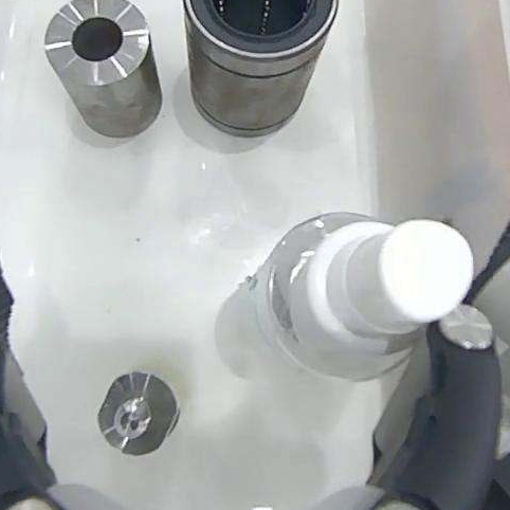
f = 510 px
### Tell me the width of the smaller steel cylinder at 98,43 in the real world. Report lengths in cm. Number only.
3.6

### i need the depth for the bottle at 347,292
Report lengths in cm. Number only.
8.9

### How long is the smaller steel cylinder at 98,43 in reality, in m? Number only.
0.057

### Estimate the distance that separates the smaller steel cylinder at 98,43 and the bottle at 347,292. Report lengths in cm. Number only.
14.3

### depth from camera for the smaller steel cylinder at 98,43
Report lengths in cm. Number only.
18.9

